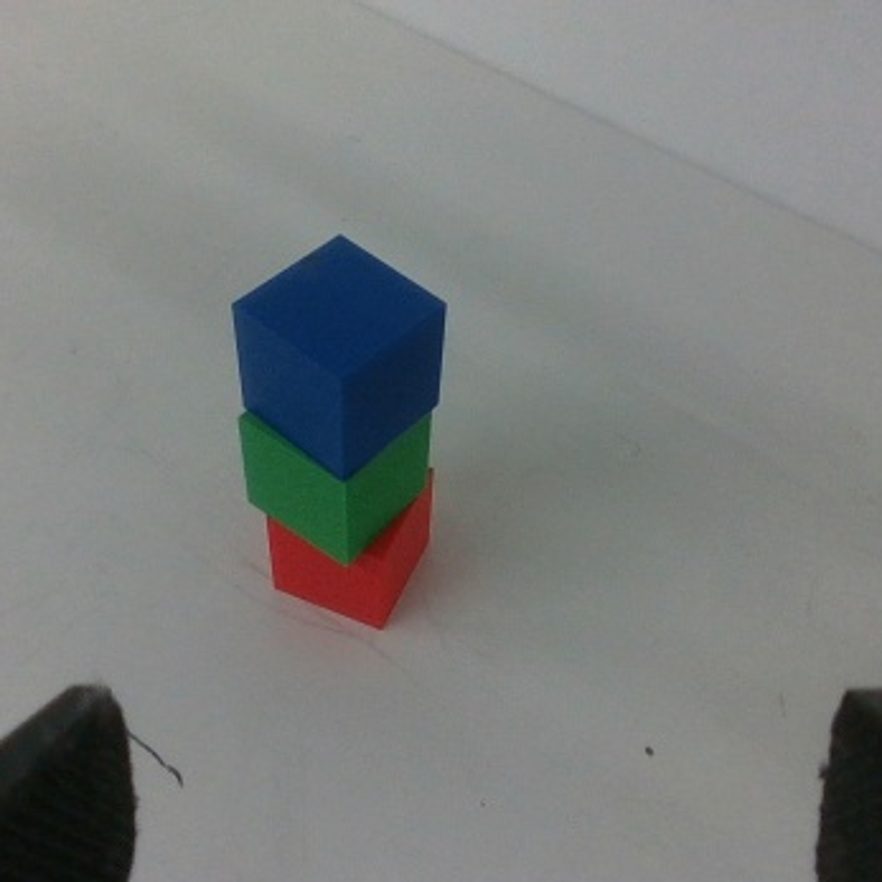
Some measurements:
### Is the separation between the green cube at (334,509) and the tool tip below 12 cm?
No.

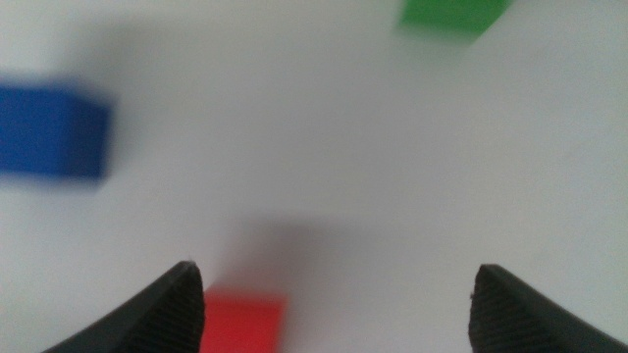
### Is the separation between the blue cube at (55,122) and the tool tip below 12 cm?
No.

